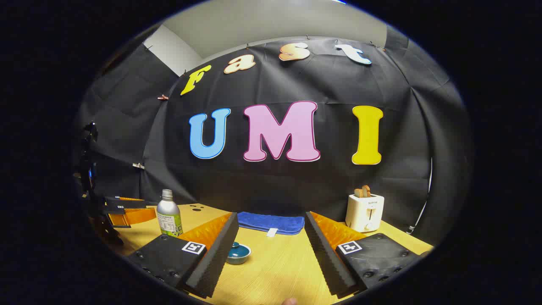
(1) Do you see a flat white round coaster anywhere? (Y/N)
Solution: N
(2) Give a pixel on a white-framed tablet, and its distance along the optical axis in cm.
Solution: not visible
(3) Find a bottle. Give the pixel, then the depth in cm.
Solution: (169, 214), 22.6 cm
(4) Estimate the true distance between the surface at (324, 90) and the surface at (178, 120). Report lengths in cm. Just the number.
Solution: 114.0
